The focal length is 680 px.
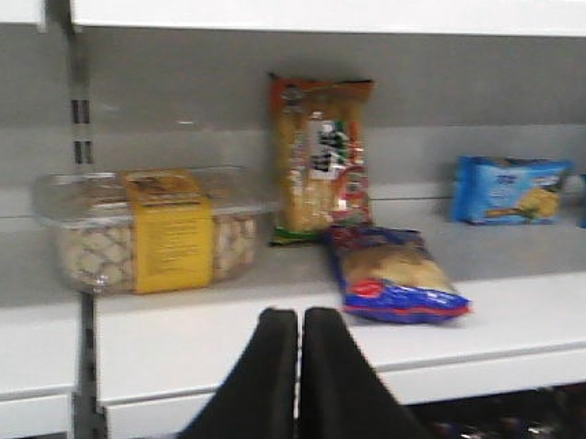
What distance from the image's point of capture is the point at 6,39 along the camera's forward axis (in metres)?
0.739

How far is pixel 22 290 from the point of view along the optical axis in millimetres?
667

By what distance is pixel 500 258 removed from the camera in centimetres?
78.2

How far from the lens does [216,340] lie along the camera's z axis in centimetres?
58.9

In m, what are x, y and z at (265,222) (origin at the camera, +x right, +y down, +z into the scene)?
(-0.028, 0.004, 0.700)

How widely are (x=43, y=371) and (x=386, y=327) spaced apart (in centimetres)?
29.1

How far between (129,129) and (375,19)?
42.4 cm

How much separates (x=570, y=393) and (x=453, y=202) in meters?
0.270

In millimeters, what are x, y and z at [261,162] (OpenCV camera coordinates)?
(-40, -73, 854)

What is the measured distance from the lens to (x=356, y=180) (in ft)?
2.666

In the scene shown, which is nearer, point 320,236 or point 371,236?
point 371,236

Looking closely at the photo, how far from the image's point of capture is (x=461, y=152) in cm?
92.9

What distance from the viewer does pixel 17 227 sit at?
0.807 meters

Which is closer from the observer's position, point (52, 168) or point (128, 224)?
point (128, 224)

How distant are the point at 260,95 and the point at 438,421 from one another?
0.428 metres

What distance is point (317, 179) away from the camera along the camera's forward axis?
0.803 meters

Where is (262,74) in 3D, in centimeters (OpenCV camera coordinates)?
(-3.7, -17.8, 82.0)

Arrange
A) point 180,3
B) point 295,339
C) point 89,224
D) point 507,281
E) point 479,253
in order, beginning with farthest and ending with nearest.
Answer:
point 479,253 > point 507,281 > point 89,224 > point 180,3 > point 295,339

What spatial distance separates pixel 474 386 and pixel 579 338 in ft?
0.359

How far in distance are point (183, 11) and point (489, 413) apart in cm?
54.5

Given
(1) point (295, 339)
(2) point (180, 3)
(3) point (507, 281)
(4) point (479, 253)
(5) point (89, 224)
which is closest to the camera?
(1) point (295, 339)

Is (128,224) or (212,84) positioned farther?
(212,84)

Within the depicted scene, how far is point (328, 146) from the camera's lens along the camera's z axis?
2.640ft
